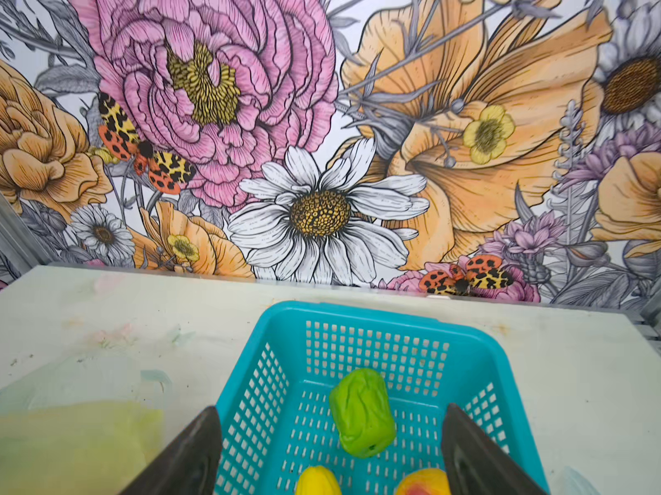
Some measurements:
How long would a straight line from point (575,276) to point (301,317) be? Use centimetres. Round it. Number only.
46
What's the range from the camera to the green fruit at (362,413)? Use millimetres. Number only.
273
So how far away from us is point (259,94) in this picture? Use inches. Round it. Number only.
15
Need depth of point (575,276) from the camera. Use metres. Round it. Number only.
0.46
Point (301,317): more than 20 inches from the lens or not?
Nope.
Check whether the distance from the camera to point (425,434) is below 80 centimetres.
Yep.
